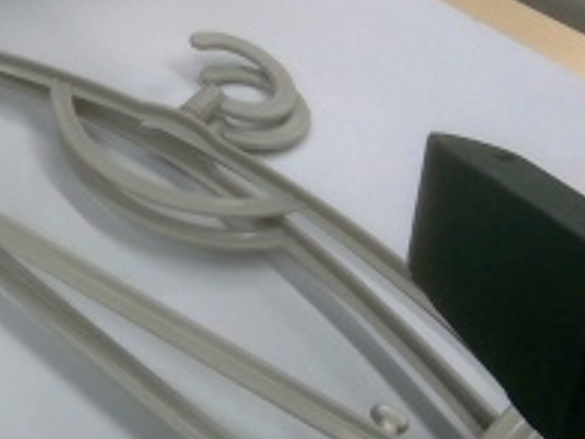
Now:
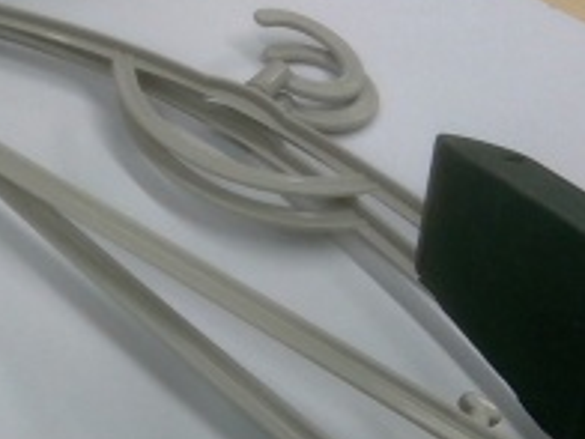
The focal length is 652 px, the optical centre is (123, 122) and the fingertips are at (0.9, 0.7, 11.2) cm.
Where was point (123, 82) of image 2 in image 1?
[61, 110]
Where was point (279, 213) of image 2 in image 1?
[212, 235]
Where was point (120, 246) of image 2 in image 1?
[57, 277]
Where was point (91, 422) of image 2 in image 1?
out of view
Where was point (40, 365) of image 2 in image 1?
out of view
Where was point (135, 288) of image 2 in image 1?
[71, 316]
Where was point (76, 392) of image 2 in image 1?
[13, 419]
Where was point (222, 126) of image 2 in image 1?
[157, 150]
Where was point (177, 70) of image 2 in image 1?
[113, 96]
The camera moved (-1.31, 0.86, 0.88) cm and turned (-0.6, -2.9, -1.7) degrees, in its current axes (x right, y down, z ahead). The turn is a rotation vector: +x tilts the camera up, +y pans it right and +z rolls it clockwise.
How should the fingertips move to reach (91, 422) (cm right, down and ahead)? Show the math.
In image 1: out of view, so can't triangulate
Depth ≈ 19.2 cm
Right of the camera = (x - centre x) × depth / focal length = (91 - 123) × 19.2 / 652 = -0.9 cm
Down from the camera = (y - centre y) × depth / focal length = (422 - 122) × 19.2 / 652 = 8.8 cm
Offset = (right, down, depth) - fingertips = (-0.9, 8.8, 19.2) - (0.9, 0.7, 11.2) = (-1.8, 8.1, 8.0) cm
Between the fingers? no
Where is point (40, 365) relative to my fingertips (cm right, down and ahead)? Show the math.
In image 1: out of view, so can't triangulate
Depth ≈ 20.4 cm
Right of the camera = (x - centre x) × depth / focal length = (40 - 123) × 20.4 / 652 = -2.6 cm
Down from the camera = (y - centre y) × depth / focal length = (365 - 122) × 20.4 / 652 = 7.6 cm
Offset = (right, down, depth) - fingertips = (-2.6, 7.6, 20.4) - (0.9, 0.7, 11.2) = (-3.5, 6.9, 9.2) cm
Between the fingers? no
